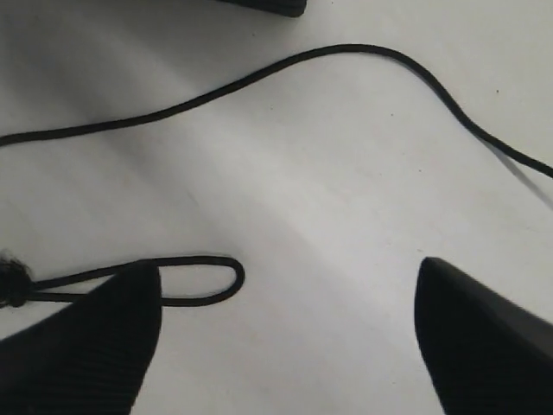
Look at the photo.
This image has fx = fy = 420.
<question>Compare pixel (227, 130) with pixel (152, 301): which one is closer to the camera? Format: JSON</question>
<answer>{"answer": "pixel (152, 301)"}</answer>
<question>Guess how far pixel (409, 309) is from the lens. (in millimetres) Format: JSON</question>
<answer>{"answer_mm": 372}</answer>
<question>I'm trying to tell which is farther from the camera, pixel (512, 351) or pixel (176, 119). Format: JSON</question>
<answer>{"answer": "pixel (176, 119)"}</answer>
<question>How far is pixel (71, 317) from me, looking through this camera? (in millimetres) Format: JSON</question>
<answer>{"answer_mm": 83}</answer>
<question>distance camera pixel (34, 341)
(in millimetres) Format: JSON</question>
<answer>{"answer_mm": 74}</answer>
